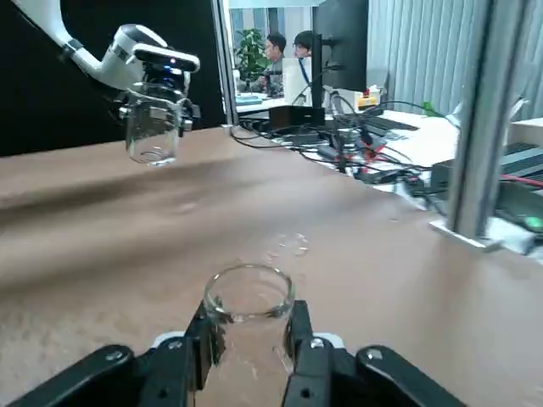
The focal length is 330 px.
Please tell me the depth of pixel x=181, y=329 as seen from the camera. 31.4 cm
Estimate depth: pixel x=203, y=265. 41.4 cm
Depth to pixel x=155, y=378, please. 8.9 cm
